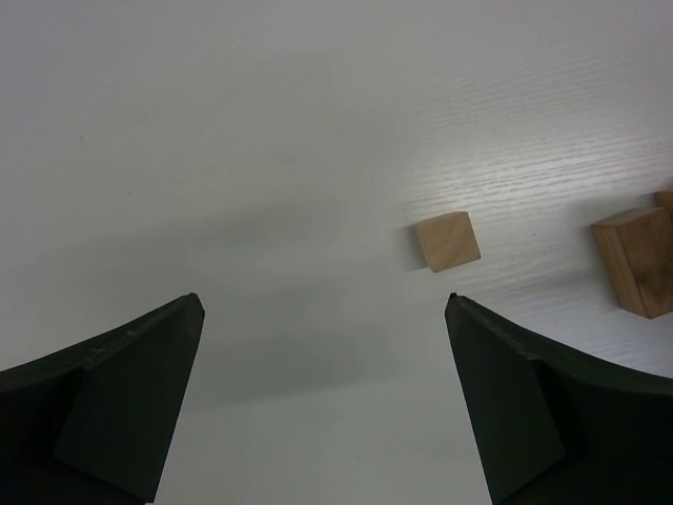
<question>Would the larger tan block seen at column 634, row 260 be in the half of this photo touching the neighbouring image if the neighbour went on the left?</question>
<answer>no</answer>
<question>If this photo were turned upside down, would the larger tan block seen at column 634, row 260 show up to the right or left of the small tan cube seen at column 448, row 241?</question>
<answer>left</answer>
